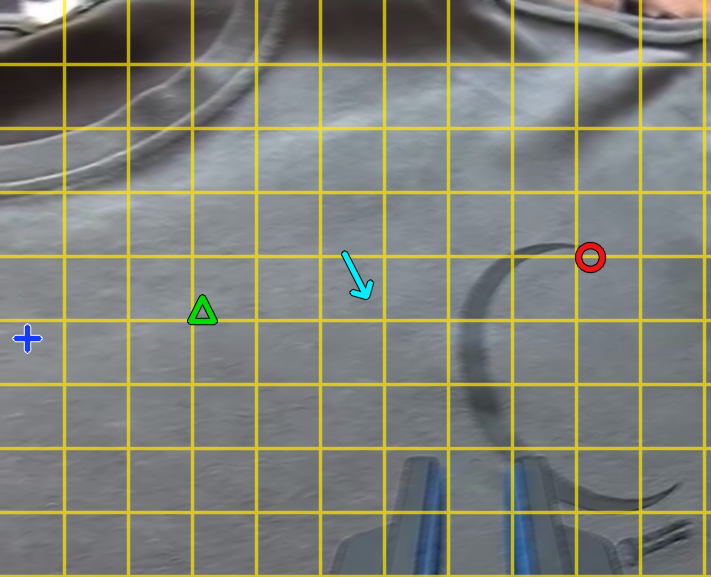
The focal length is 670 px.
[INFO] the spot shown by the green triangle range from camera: 7.2 inches
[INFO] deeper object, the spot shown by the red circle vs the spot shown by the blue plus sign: The spot shown by the red circle
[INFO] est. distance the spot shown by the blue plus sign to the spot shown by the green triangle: 2.0 inches
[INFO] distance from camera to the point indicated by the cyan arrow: 7.6 inches
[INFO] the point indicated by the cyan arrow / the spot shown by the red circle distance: 3.1 inches
